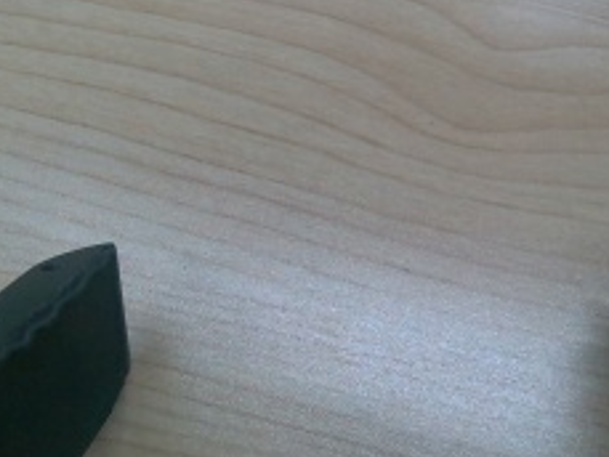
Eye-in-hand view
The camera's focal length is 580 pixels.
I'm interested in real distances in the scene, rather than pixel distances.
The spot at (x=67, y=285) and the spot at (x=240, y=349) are 3.5 centimetres apart.
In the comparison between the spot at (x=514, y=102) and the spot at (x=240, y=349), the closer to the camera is the spot at (x=240, y=349).
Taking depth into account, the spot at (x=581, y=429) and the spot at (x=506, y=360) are 1.6 centimetres apart.
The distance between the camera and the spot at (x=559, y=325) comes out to 9.9 centimetres.
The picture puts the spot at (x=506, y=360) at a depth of 9.7 centimetres.
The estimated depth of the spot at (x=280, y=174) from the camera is 11.6 centimetres.
